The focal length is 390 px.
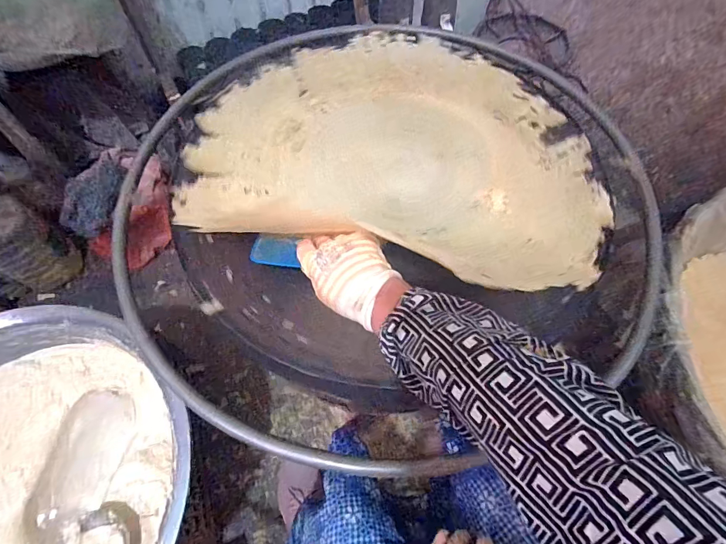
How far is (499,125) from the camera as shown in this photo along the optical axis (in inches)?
24.50

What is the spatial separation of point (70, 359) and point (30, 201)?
574mm

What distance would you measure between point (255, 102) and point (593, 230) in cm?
54.8

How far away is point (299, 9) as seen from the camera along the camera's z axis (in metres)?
1.442

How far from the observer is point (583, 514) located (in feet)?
0.757

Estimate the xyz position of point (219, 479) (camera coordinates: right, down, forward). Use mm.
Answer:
(-322, 464, 860)

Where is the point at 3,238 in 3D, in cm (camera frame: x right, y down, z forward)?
(-90.1, -8.5, 96.6)

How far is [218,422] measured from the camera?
44.2 cm

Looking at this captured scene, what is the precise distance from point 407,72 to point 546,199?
1.093ft

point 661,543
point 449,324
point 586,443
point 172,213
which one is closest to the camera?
point 661,543

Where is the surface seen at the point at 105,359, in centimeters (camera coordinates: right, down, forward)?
(-44.7, 15.1, 66.9)

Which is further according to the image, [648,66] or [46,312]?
[648,66]

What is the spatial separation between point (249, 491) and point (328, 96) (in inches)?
33.01

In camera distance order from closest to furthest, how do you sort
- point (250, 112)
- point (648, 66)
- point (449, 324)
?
point (449, 324), point (250, 112), point (648, 66)

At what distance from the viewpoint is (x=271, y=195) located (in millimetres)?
549

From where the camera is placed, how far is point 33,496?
1.872 ft

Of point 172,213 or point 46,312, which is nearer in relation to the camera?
point 172,213

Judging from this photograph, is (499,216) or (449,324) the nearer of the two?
(449,324)

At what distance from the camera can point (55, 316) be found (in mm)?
643

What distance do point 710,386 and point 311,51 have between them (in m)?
0.920

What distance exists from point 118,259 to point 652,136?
4.346ft

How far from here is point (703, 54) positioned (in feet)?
2.971

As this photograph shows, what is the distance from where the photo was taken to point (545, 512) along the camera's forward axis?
0.814ft
